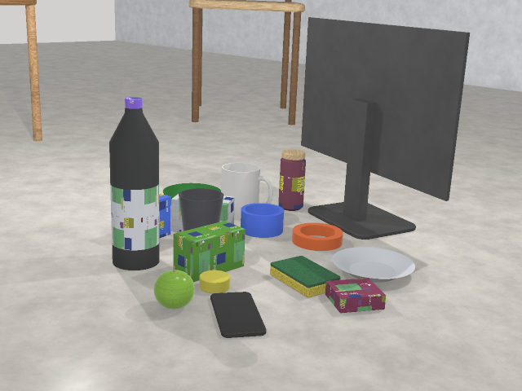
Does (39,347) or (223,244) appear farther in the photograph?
(223,244)

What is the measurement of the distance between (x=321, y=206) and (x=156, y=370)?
2.593 feet

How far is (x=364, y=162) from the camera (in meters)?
1.491

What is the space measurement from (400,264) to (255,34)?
13.533 feet

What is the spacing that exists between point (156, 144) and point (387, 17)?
351.3 cm

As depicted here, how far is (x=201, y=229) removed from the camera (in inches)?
49.14

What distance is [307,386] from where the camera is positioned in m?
0.900

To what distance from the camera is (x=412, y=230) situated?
1507mm

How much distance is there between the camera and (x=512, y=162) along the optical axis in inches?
86.27

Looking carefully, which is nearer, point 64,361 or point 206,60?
point 64,361

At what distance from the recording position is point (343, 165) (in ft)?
6.765

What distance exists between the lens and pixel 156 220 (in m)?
1.244

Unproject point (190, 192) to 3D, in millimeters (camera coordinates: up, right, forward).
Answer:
(6, -144, 1378)

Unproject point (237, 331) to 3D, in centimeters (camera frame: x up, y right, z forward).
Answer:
(-20.6, -3.5, 101.8)

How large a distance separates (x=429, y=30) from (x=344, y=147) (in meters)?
0.369

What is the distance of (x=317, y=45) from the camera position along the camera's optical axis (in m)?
1.630

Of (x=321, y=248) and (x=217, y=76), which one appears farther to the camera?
(x=217, y=76)

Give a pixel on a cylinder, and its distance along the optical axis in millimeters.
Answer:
[214, 282], 1156 millimeters
